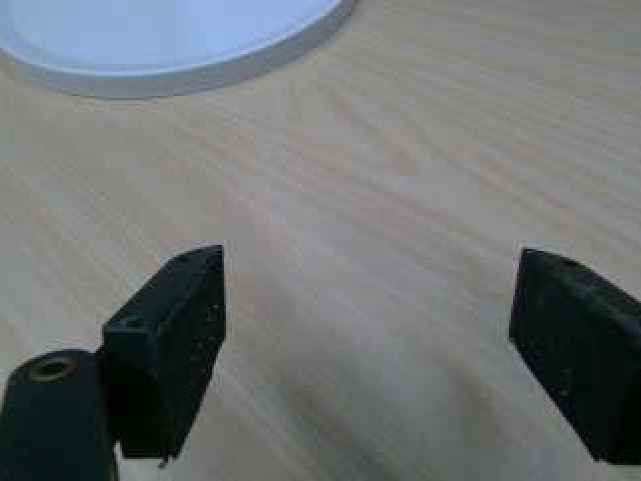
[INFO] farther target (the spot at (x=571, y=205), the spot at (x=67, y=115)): The spot at (x=67, y=115).
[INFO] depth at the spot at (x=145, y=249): 15.3 cm.
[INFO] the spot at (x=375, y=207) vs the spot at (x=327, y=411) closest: The spot at (x=327, y=411).
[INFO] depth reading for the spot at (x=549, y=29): 21.7 cm.
